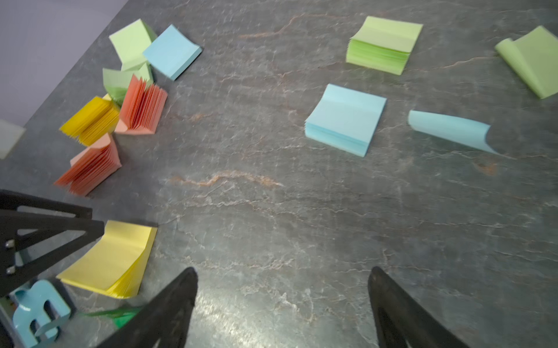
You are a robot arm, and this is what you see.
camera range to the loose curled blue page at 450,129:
221 mm
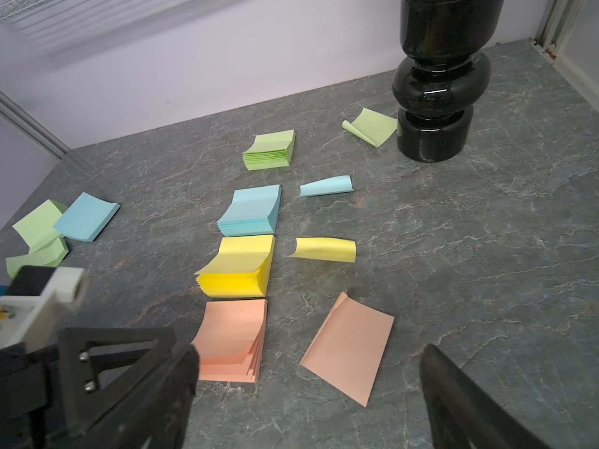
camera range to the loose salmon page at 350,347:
244 mm
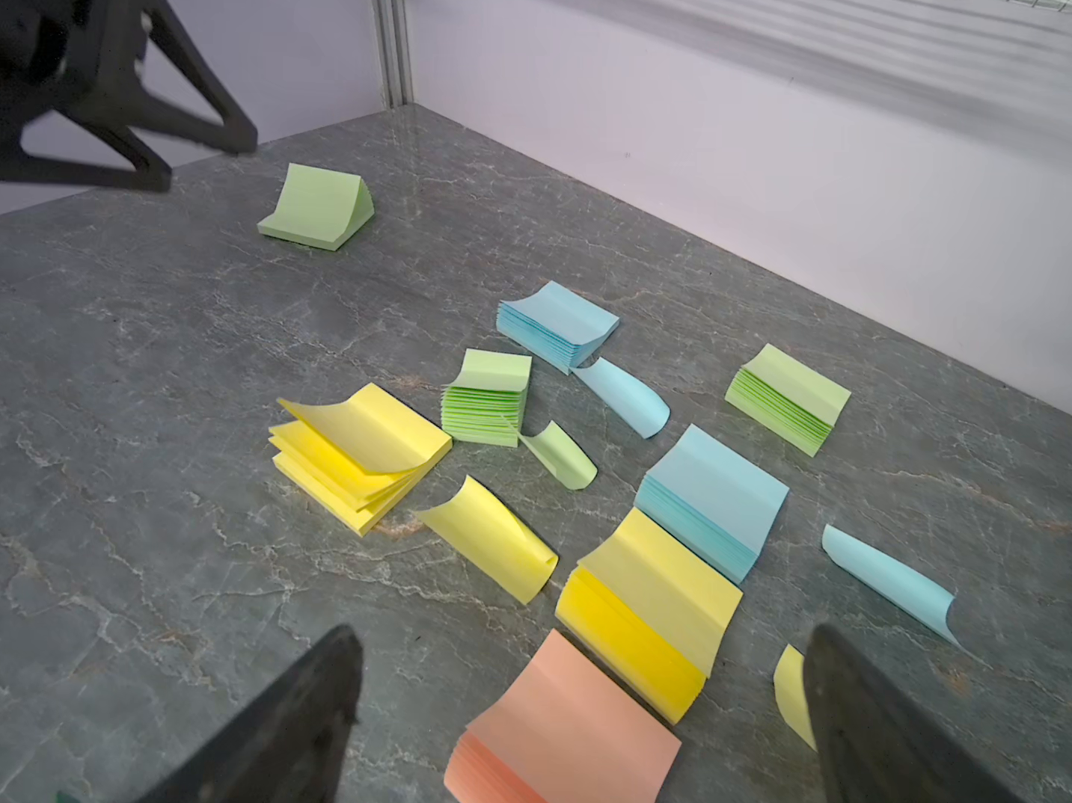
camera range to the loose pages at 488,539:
300 mm
